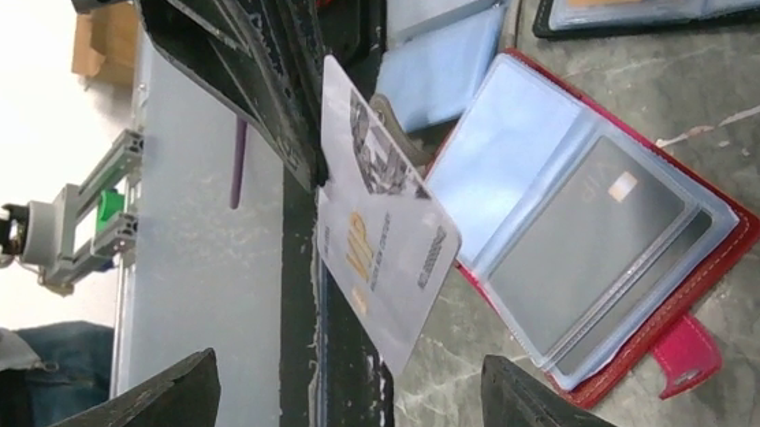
1. If a tape measure were stretched from the pale credit card at [388, 234] to the black card at [613, 208], which way would it unroll in the image, right or left?
Right.
2. Would a block dropped immediately to the image-left of the black card at [613, 208] crowd the space between the black card at [613, 208] and the pale credit card at [388, 234]?
Yes.
3. With fake shallow focus locked on the nearest part of the scene, which of the black card at [613, 208] or the pale credit card at [388, 234] would look crisper?
The pale credit card.
4. Of the statements the pale credit card at [388, 234] is nearer or the black card at [613, 208] is nearer, regarding closeness to the lens, which one is an error?
The black card is nearer.
